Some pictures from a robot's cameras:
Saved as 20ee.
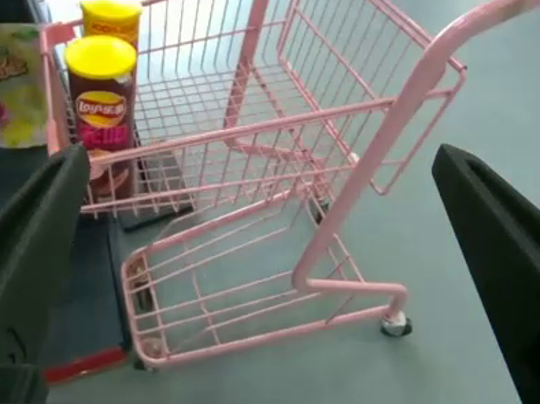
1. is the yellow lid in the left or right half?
left
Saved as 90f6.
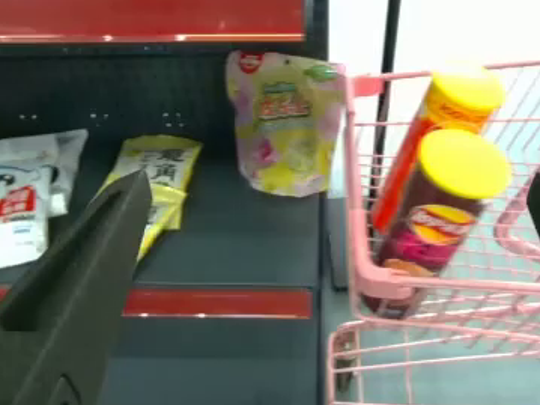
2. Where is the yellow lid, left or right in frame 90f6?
right
